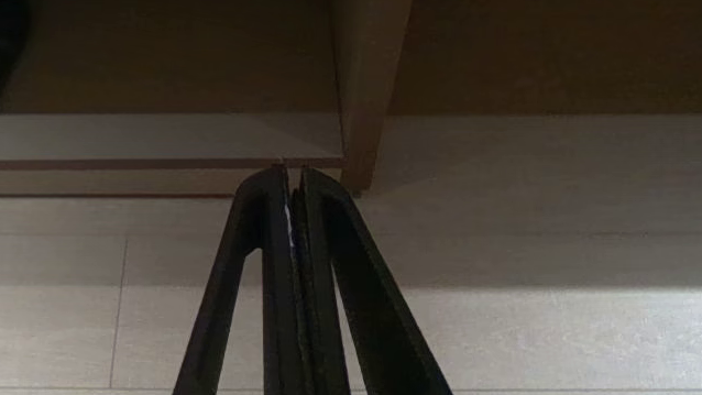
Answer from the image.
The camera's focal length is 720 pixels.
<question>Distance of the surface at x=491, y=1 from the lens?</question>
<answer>1151 mm.</answer>
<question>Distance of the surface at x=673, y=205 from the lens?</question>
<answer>957 mm.</answer>
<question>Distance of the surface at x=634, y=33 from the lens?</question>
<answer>1134 mm.</answer>
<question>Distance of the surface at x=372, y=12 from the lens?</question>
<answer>688 mm.</answer>
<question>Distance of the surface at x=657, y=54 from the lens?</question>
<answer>1113 mm.</answer>
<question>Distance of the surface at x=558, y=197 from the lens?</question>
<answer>945 mm.</answer>
